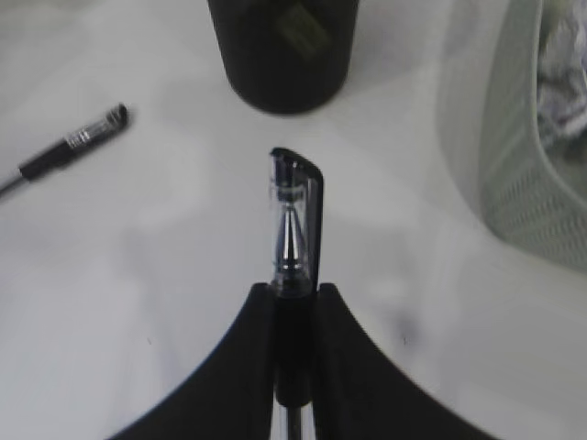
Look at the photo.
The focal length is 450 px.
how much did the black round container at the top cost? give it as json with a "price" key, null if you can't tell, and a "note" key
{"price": null, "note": "can't tell the price from the photo"}
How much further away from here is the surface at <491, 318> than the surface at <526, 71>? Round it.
6 cm
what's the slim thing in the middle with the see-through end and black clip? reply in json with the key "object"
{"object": "pen"}
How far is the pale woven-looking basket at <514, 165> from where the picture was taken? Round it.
19 cm
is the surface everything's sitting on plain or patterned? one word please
plain
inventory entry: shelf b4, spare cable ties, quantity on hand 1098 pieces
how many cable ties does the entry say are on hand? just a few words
1098 pieces
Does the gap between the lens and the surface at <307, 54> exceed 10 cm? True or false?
True
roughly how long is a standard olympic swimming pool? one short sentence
an olympic swimming pool is 50 metres long.
